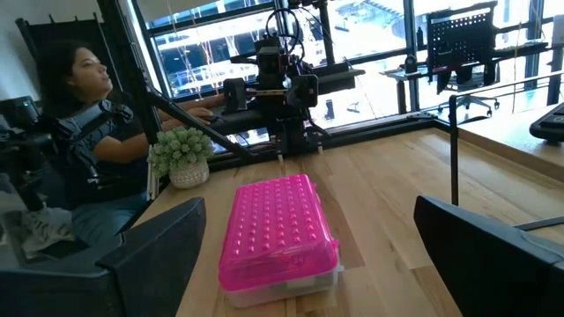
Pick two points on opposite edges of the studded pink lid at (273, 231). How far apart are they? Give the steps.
Actual size ≈ 11.6 cm
Endpoints: (224, 241), (325, 221)
Size in the image = √((325 − 224)² + (241 − 221)²) = 103 px
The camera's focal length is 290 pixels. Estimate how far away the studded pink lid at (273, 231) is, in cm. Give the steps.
Distance from the camera = focal length × actual size ÷ size in the image = 290 × 11.6 ÷ 103 = 32.7 cm
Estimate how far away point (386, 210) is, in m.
0.439
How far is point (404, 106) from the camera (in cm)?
282.8
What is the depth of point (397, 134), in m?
0.766
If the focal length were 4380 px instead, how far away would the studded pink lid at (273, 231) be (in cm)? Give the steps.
Distance from the camera = focal length × actual size ÷ size in the image = 4380 × 11.6 ÷ 103 = 493.3 cm
